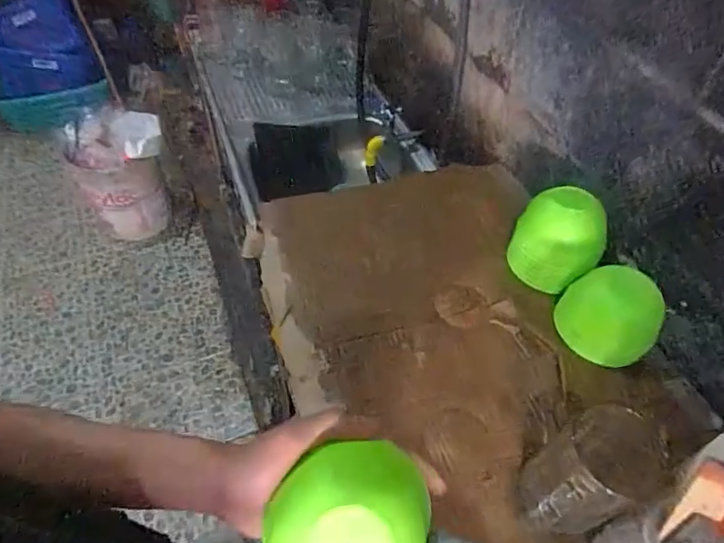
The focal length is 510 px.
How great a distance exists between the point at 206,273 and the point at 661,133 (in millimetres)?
1558

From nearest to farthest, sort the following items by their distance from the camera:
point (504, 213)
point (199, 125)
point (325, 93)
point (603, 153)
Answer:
1. point (603, 153)
2. point (504, 213)
3. point (325, 93)
4. point (199, 125)

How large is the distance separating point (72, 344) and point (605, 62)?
1689mm

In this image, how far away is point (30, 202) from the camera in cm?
202.0

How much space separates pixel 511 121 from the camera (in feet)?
2.583

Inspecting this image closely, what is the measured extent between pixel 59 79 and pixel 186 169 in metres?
0.848

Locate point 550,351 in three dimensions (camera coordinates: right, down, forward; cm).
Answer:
(22.6, 9.6, 60.9)

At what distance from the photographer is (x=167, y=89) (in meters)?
2.310

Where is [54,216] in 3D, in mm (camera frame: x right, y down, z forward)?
(-1186, -211, 1962)

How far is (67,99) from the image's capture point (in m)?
2.191

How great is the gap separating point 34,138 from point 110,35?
58.7 cm

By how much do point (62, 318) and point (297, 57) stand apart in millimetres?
1193

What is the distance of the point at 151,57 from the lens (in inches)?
89.14

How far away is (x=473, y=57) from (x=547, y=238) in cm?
38.7

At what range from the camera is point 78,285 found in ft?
5.867

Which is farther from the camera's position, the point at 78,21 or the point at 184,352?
the point at 78,21

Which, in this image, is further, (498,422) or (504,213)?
(504,213)

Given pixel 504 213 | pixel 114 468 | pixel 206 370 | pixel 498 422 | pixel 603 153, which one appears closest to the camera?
pixel 114 468

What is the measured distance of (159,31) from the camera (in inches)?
84.27

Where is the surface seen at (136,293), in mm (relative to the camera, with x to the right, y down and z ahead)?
(-781, 78, 1760)

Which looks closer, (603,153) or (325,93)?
(603,153)

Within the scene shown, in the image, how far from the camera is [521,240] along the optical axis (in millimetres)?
625

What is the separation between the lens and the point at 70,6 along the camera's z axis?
2.235m
